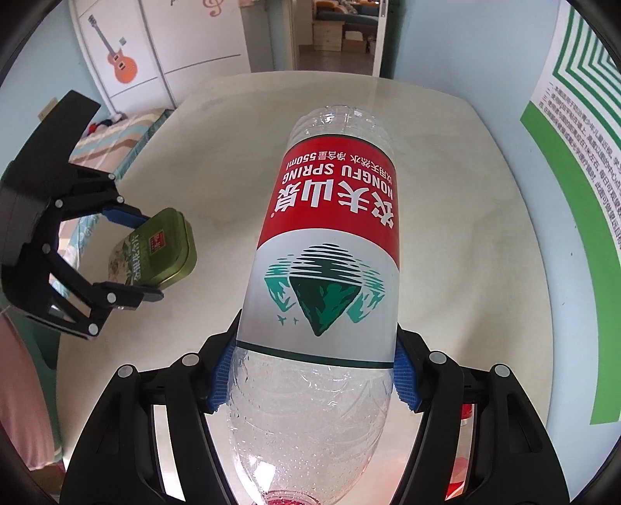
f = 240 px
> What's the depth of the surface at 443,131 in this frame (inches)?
13.0 inches.
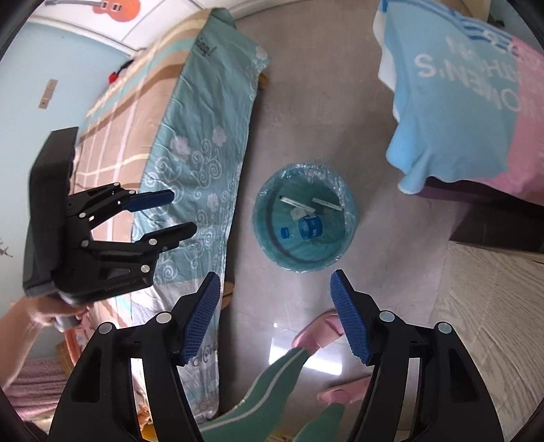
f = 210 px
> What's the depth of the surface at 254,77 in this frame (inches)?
25.6 inches.
